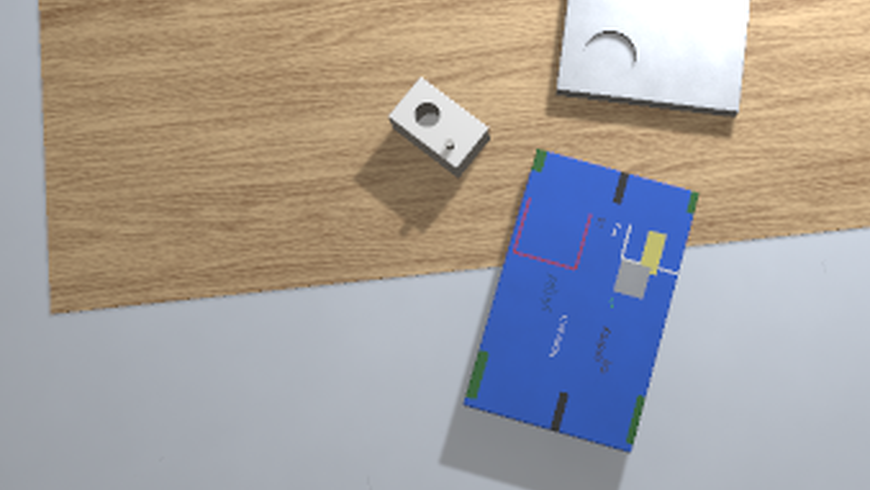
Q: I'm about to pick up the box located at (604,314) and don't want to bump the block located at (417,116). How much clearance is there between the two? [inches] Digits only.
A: 1.5
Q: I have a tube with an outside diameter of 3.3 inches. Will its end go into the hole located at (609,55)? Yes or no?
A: no
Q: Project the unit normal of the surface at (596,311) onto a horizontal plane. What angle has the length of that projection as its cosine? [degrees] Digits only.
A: 90
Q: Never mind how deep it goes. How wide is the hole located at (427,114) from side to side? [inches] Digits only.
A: 0.7
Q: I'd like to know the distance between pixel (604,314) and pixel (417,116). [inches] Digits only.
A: 7.8
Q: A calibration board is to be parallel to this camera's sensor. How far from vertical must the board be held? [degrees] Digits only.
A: 78
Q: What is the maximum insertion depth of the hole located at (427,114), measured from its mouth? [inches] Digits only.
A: 1.0
